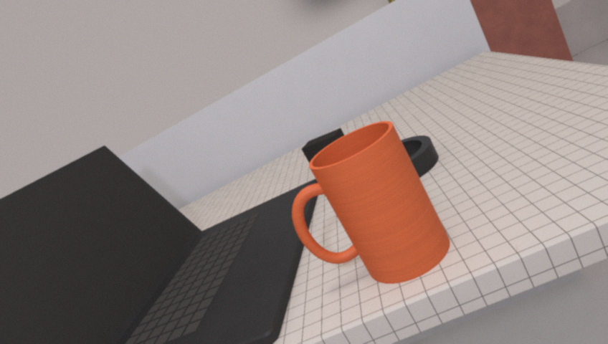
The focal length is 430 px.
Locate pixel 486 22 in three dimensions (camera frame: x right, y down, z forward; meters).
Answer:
(0.811, -0.664, 1.901)

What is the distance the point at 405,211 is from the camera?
32.3 cm

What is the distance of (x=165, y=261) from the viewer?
24.82 inches

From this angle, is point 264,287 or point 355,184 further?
point 264,287

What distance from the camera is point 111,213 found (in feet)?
2.021

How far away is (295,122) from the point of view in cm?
100.1

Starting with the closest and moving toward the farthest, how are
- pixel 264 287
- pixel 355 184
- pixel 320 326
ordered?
pixel 355 184 < pixel 320 326 < pixel 264 287

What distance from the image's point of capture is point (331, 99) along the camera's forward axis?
3.214ft

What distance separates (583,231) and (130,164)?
3.231ft

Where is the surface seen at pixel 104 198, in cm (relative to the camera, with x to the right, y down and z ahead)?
(-29.2, 3.8, 62.7)

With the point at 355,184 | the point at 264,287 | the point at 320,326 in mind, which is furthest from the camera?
the point at 264,287

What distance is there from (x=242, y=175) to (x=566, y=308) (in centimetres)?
84.0

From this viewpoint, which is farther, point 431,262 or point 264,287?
point 264,287

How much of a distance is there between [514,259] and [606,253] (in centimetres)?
6.1

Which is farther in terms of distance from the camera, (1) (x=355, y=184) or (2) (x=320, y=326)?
(2) (x=320, y=326)

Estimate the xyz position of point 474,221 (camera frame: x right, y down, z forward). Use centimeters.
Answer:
(14.6, 4.2, 36.6)

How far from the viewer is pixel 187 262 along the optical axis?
2.027ft

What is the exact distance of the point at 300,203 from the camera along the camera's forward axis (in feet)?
1.145

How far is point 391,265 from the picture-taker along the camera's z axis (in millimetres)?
337

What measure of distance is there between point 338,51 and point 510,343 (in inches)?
31.18

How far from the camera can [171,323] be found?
1.507ft

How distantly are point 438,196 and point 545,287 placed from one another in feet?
2.832

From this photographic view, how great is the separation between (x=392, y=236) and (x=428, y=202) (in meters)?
0.043
